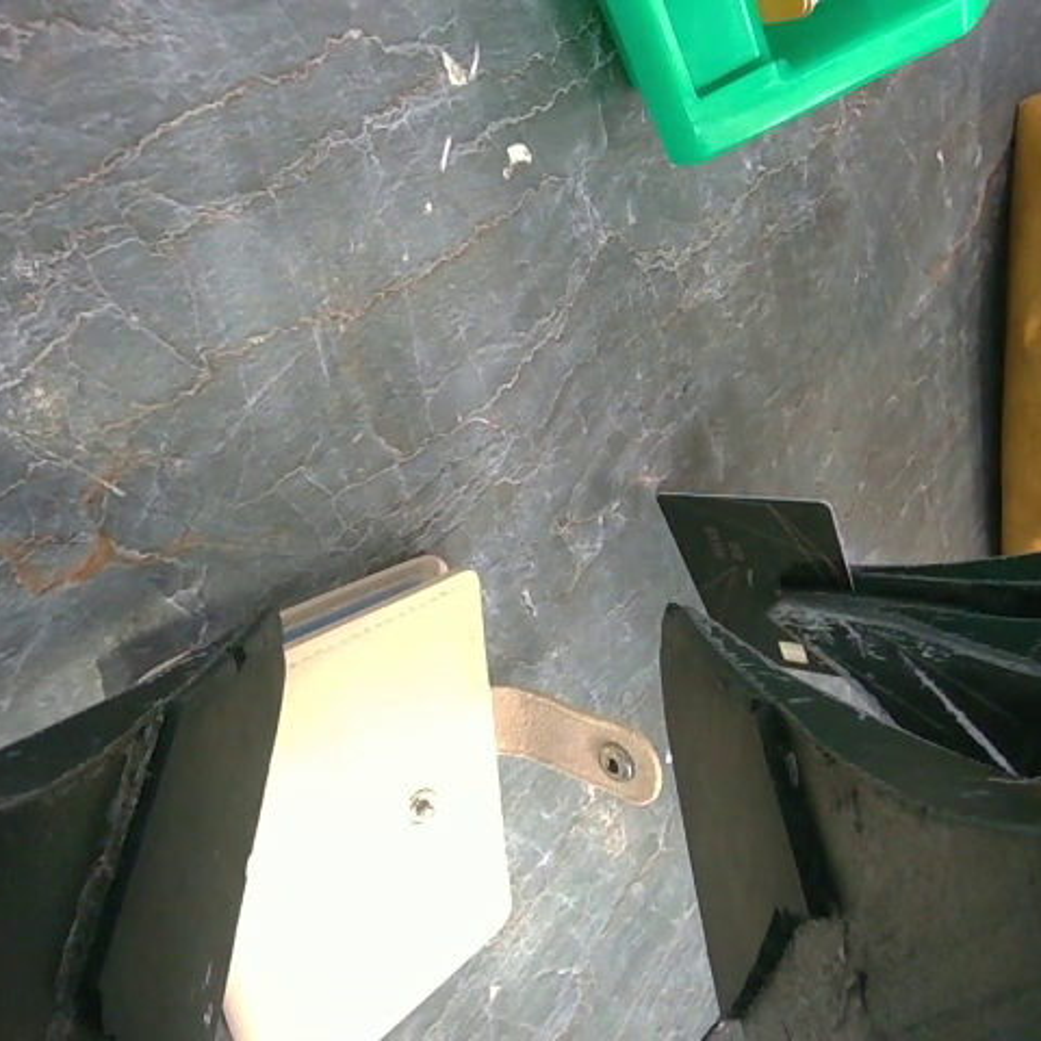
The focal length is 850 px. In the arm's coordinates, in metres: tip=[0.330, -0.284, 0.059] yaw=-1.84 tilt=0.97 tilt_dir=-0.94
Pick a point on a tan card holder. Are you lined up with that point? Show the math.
Tan card holder: at (378, 888)
Where the gripper would land if lowered vertically: (320, 586)
Error right in the image ~ 0.006 m
Error up in the image ~ -0.069 m
Image right, in the arm's axes = (cos(yaw), sin(yaw)) = (cos(-1.84), sin(-1.84)) = (-0.266, -0.964)
Image up, in the arm's axes = (-sin(yaw), cos(yaw)) = (0.964, -0.266)
Move = error right * image right + error up * image up = 0.006 * (-0.266, -0.964) + (-0.069) * (0.964, -0.266) = (-0.068, 0.013) m
Goal = tip + move = (0.330, -0.284) + (-0.068, 0.013) = (0.262, -0.271) m
Distance to move = sqrt((-0.068)**2 + 0.013**2) = 0.069 m
Lined up (within 0.02 m)? 0.069 >= 0.02, so no
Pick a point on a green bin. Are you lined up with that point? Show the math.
Green bin: at (721, 76)
Where the gripper would land if lowered vertically: (320, 586)
Error right in the image ~ 0.083 m
Error up in the image ~ 0.112 m
Image right, in the arm's axes = (cos(yaw), sin(yaw)) = (cos(-1.84), sin(-1.84)) = (-0.266, -0.964)
Image up, in the arm's axes = (-sin(yaw), cos(yaw)) = (0.964, -0.266)
Move = error right * image right + error up * image up = 0.083 * (-0.266, -0.964) + 0.112 * (0.964, -0.266) = (0.086, -0.110) m
Goal = tip + move = (0.330, -0.284) + (0.086, -0.110) = (0.416, -0.394) m
Distance to move = sqrt(0.086**2 + (-0.110)**2) = 0.140 m
Lined up (within 0.02 m)? 0.140 >= 0.02, so no
